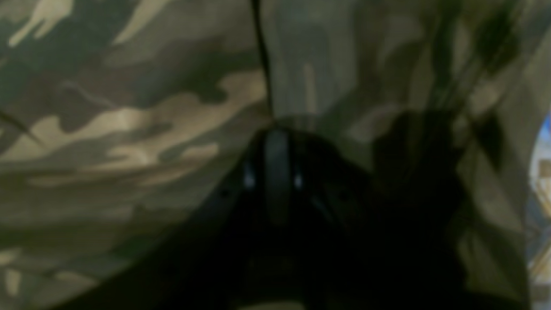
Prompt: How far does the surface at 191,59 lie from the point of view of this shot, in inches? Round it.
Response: The camera is 4 in from the surface at 191,59.

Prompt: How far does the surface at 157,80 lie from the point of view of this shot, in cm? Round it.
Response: It's about 12 cm away.

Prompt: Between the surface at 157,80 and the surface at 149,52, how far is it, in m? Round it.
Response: I get 0.01 m.

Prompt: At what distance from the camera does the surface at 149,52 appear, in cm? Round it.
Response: The depth is 11 cm.

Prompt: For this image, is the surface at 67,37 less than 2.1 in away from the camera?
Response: nope

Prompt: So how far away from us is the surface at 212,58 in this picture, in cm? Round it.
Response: Its depth is about 11 cm.

